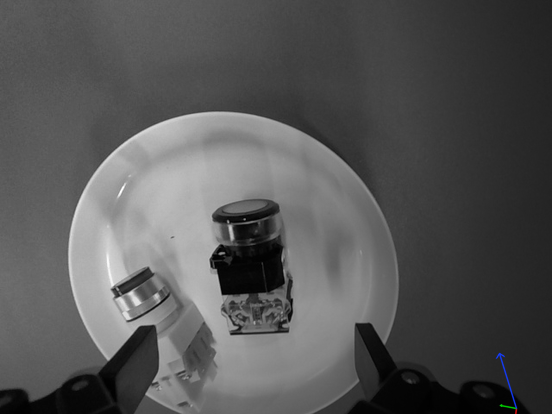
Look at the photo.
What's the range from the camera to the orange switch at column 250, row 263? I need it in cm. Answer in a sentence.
It's 16.5 centimeters away.
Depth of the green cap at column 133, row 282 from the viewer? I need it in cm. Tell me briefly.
Estimated at 18.1 centimeters.
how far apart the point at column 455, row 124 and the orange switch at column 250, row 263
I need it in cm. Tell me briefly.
Somewhere around 12.6 centimeters.
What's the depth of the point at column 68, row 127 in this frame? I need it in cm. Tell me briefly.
Somewhere near 19.4 centimeters.
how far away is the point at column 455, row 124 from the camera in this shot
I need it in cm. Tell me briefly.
Maybe 16.9 centimeters.
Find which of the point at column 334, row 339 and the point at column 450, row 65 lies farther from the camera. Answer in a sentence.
The point at column 334, row 339 is the more distant one.
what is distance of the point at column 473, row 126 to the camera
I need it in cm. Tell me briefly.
Estimated at 16.8 centimeters.
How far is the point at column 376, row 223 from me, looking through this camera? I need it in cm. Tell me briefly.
Somewhere near 17.1 centimeters.
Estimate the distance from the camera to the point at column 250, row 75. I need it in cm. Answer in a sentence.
The camera is 17.6 centimeters from the point at column 250, row 75.
